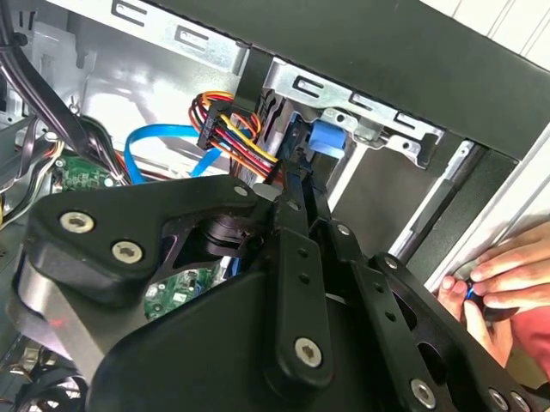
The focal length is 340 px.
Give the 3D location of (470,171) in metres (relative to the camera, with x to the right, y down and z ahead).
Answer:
(0.091, -0.015, 0.157)

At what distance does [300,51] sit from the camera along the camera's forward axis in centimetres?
12.5

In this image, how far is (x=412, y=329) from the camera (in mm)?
104

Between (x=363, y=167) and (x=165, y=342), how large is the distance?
0.817ft

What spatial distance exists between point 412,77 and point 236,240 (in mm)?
93

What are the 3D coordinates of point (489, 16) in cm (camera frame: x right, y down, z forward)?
(18.2, -15.9, 28.4)

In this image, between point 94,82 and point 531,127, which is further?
point 94,82

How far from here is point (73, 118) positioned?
18.1 centimetres

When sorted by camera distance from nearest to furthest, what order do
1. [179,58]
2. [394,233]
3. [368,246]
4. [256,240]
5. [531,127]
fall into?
[256,240] → [531,127] → [394,233] → [368,246] → [179,58]

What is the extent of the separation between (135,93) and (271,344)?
0.922 feet

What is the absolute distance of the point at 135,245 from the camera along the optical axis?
2.80 inches

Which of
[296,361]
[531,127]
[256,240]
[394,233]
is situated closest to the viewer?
[296,361]

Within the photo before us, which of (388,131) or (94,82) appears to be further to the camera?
(94,82)

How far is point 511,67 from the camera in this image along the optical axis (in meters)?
0.134

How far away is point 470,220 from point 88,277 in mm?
167

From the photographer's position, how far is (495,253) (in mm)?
397

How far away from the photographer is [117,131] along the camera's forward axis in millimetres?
303

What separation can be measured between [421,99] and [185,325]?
0.124m

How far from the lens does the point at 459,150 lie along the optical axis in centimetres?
15.5

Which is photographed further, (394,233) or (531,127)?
(394,233)

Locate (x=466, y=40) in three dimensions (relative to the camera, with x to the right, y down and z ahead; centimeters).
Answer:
(7.3, -6.2, 12.7)

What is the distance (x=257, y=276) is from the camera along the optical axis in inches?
3.38

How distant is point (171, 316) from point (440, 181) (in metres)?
0.142
